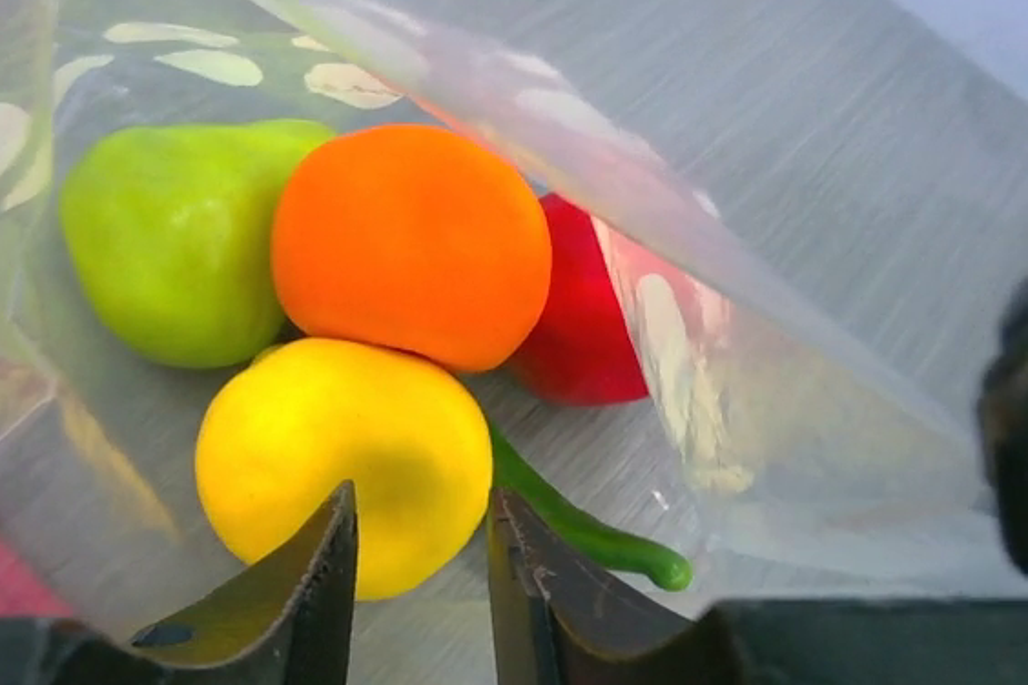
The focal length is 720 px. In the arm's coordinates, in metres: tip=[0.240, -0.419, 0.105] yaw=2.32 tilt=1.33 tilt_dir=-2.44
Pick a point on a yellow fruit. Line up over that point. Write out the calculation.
Yellow fruit: at (334, 460)
Where the gripper would land: (409, 545)
Error right in the picture ≈ -0.020 m
Error up in the picture ≈ 0.017 m
Picture right, in the arm's axes = (cos(yaw), sin(yaw)) = (cos(2.32), sin(2.32)) = (-0.681, 0.732)
Picture up, in the arm's axes = (-sin(yaw), cos(yaw)) = (-0.732, -0.681)
Move = error right × picture right + error up × picture up = -0.020 × (-0.681, 0.732) + 0.017 × (-0.732, -0.681) = (0.001, -0.026) m
New position = tip + move = (0.240, -0.419) + (0.001, -0.026) = (0.241, -0.445) m
Distance to move = √(0.001² + (-0.026)²) = 0.026 m
Lined up already (within 0.02 m)? 0.026 ≥ 0.02, so no
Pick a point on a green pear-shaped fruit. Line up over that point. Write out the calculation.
Green pear-shaped fruit: at (172, 232)
Where the gripper would land: (409, 545)
Error right in the picture ≈ -0.067 m
Error up in the picture ≈ 0.085 m
Picture right, in the arm's axes = (cos(yaw), sin(yaw)) = (cos(2.32), sin(2.32)) = (-0.681, 0.732)
Picture up, in the arm's axes = (-sin(yaw), cos(yaw)) = (-0.732, -0.681)
Move = error right × picture right + error up × picture up = -0.067 × (-0.681, 0.732) + 0.085 × (-0.732, -0.681) = (-0.017, -0.107) m
New position = tip + move = (0.240, -0.419) + (-0.017, -0.107) = (0.223, -0.526) m
Distance to move = √((-0.017)² + (-0.107)²) = 0.108 m
Lined up already (within 0.02 m)? 0.108 ≥ 0.02, so no
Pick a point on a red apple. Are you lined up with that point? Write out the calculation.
Red apple: at (591, 323)
Where the gripper would land: (409, 545)
Error right in the picture ≈ 0.055 m
Error up in the picture ≈ 0.071 m
Picture right, in the arm's axes = (cos(yaw), sin(yaw)) = (cos(2.32), sin(2.32)) = (-0.681, 0.732)
Picture up, in the arm's axes = (-sin(yaw), cos(yaw)) = (-0.732, -0.681)
Move = error right × picture right + error up × picture up = 0.055 × (-0.681, 0.732) + 0.071 × (-0.732, -0.681) = (-0.089, -0.008) m
New position = tip + move = (0.240, -0.419) + (-0.089, -0.008) = (0.151, -0.427) m
Distance to move = √((-0.089)² + (-0.008)²) = 0.089 m
Lined up (within 0.02 m)? 0.089 ≥ 0.02, so no
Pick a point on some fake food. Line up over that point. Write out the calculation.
Fake food: at (409, 241)
Where the gripper would land: (409, 545)
Error right in the picture ≈ -0.005 m
Error up in the picture ≈ 0.069 m
Picture right, in the arm's axes = (cos(yaw), sin(yaw)) = (cos(2.32), sin(2.32)) = (-0.681, 0.732)
Picture up, in the arm's axes = (-sin(yaw), cos(yaw)) = (-0.732, -0.681)
Move = error right × picture right + error up × picture up = -0.005 × (-0.681, 0.732) + 0.069 × (-0.732, -0.681) = (-0.047, -0.051) m
New position = tip + move = (0.240, -0.419) + (-0.047, -0.051) = (0.193, -0.470) m
Distance to move = √((-0.047)² + (-0.051)²) = 0.069 m
Lined up already (within 0.02 m)? 0.069 ≥ 0.02, so no
